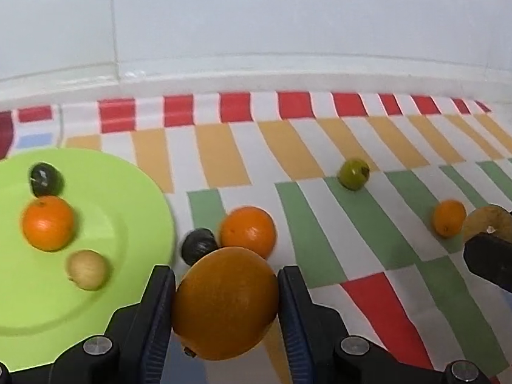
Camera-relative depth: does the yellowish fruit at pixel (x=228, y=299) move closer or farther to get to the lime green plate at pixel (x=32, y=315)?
farther
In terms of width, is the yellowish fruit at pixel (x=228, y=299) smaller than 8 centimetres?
yes
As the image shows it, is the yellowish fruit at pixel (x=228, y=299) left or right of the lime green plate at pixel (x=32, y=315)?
right
